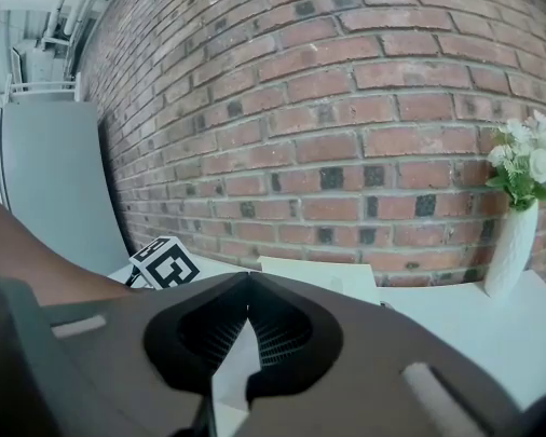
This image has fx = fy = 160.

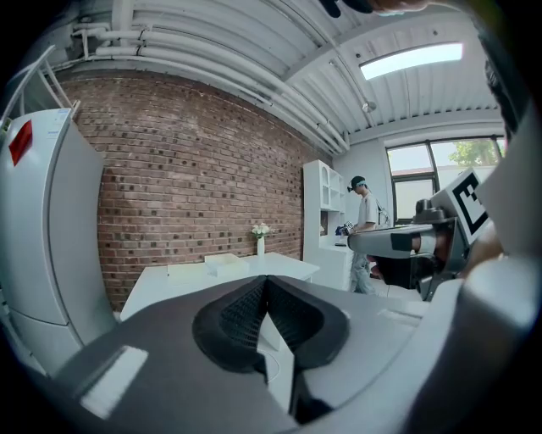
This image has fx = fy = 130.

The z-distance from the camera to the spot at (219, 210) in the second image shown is one hundred six centimetres.
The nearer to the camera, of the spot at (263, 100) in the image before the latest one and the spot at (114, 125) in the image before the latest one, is the spot at (263, 100) in the image before the latest one.
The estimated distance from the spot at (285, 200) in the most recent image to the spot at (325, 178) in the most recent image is sixty-seven centimetres.
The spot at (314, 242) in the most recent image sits one hundred fifty-eight centimetres from the camera.
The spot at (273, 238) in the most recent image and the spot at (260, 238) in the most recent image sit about twenty-six centimetres from each other.
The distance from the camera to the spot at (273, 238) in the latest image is one hundred forty-five centimetres.
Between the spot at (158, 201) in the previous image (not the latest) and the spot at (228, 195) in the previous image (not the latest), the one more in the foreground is the spot at (228, 195) in the previous image (not the latest).
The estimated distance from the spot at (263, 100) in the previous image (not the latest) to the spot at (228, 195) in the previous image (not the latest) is twenty-three centimetres.
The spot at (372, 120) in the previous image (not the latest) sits twenty-three centimetres from the camera.
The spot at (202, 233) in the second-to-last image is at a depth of forty-seven centimetres.
